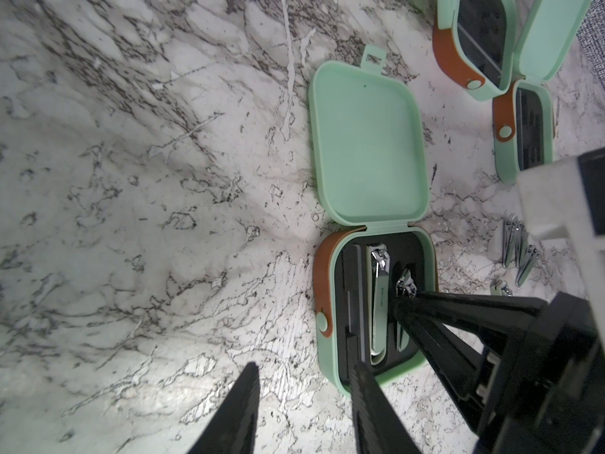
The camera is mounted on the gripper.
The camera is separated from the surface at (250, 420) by three inches.
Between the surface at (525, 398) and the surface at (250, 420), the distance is four inches.
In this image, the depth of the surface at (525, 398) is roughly four inches.
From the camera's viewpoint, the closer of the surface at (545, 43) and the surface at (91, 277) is the surface at (91, 277).
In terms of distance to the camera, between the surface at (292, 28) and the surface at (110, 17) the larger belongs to the surface at (292, 28).
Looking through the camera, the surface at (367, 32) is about eight inches away.
